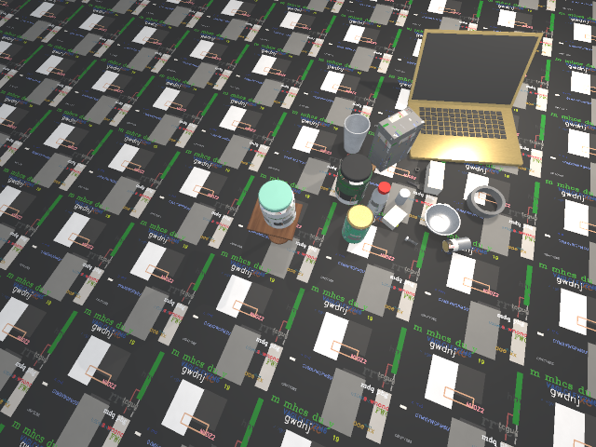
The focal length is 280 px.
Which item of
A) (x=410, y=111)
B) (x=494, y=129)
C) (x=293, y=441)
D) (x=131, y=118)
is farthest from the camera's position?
(x=131, y=118)

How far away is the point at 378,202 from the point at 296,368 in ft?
1.518

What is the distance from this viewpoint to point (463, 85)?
0.914 meters

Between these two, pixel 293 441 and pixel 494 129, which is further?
pixel 494 129

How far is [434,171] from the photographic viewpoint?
2.724 feet

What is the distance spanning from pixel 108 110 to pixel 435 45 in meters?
1.122

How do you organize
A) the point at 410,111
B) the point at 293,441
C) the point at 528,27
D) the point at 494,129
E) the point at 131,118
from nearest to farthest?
the point at 293,441
the point at 410,111
the point at 494,129
the point at 131,118
the point at 528,27

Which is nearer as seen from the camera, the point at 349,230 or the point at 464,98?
the point at 349,230

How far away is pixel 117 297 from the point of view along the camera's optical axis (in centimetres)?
76.0

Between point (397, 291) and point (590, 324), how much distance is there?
465mm

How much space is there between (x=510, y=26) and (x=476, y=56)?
0.441m

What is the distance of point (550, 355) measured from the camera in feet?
2.194

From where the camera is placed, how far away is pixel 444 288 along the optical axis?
2.416 feet

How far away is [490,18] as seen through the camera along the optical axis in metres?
1.121

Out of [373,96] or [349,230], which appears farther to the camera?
[373,96]

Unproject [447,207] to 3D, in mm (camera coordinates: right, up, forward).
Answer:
(421, 46, 794)

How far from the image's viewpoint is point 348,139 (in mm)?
839

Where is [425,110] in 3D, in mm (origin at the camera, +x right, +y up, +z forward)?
(426, 379, 944)

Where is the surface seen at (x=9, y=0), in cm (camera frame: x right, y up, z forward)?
(-132.0, 102.2, 129.2)

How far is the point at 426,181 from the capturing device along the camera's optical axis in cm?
83.5

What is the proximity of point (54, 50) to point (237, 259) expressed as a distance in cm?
120.5

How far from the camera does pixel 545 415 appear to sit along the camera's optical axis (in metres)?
0.625

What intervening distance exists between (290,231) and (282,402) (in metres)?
0.398
